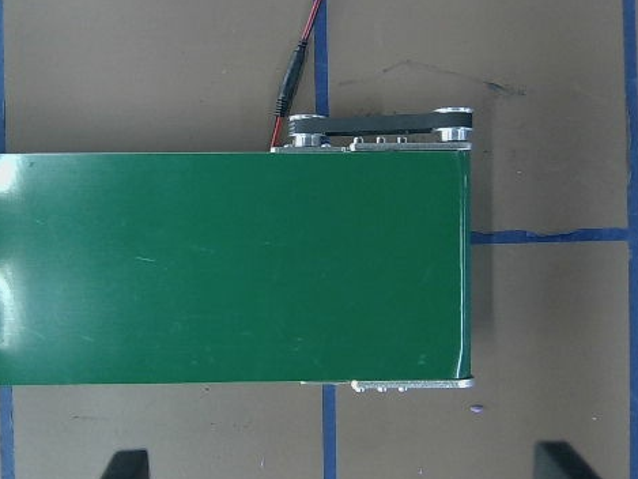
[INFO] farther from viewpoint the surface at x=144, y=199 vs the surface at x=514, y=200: The surface at x=514, y=200
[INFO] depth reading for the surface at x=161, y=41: 0.463 m
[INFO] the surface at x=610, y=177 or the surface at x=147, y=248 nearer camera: The surface at x=147, y=248
